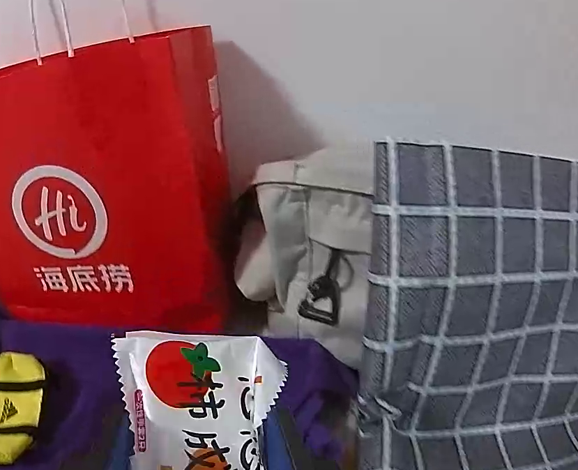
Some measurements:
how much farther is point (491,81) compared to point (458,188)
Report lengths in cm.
by 10.9 cm
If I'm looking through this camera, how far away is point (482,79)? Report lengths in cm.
Roughly 36.5 cm.
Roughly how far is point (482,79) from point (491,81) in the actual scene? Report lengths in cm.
Estimated: 0.9 cm.
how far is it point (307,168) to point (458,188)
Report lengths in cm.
roughly 10.6 cm
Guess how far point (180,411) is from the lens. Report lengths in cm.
11.4 cm from the camera.
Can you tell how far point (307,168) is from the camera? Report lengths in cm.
I'd estimate 30.4 cm.
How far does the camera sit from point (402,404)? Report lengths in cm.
Depth: 28.7 cm.
